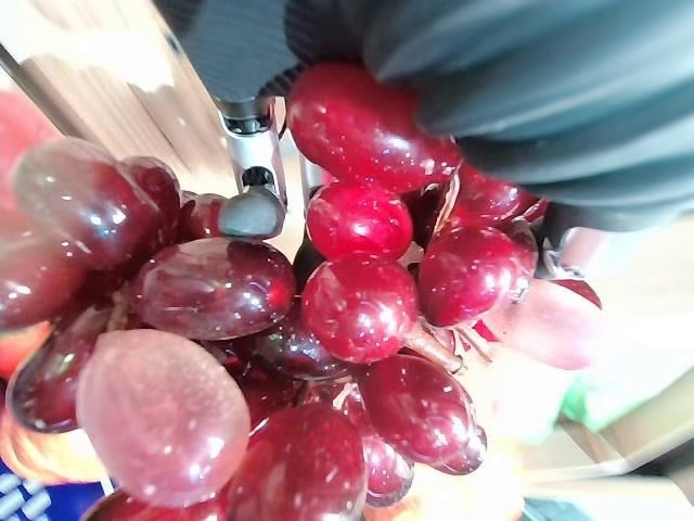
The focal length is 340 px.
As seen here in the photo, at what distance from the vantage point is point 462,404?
0.266 feet

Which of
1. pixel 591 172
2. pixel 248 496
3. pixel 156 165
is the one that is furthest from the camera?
pixel 156 165

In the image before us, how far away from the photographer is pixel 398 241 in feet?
0.247

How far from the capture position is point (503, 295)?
0.240ft

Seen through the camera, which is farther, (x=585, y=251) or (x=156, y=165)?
(x=156, y=165)

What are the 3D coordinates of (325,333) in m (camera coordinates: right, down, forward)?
(-0.006, 0.010, 0.070)

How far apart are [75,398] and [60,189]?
0.043m

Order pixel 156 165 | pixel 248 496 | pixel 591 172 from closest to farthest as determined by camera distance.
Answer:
pixel 591 172 → pixel 248 496 → pixel 156 165

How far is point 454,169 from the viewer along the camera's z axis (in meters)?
0.069

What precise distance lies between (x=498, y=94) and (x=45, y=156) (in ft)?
0.288

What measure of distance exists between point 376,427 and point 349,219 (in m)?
0.051

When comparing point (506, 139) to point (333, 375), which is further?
point (333, 375)

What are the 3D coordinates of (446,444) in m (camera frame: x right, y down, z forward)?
(0.021, 0.036, 0.077)

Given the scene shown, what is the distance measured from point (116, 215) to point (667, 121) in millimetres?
95

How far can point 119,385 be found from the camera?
0.065 metres

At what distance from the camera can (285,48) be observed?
0.198ft

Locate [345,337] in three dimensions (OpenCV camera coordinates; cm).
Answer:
(-0.1, 1.1, 6.8)

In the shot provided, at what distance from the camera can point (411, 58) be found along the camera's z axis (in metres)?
0.046

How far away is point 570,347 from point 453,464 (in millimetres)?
42

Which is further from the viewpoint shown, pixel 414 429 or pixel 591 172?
pixel 414 429

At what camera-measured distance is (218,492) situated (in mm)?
72

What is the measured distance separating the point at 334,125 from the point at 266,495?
0.074 meters

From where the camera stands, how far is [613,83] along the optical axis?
0.126 ft
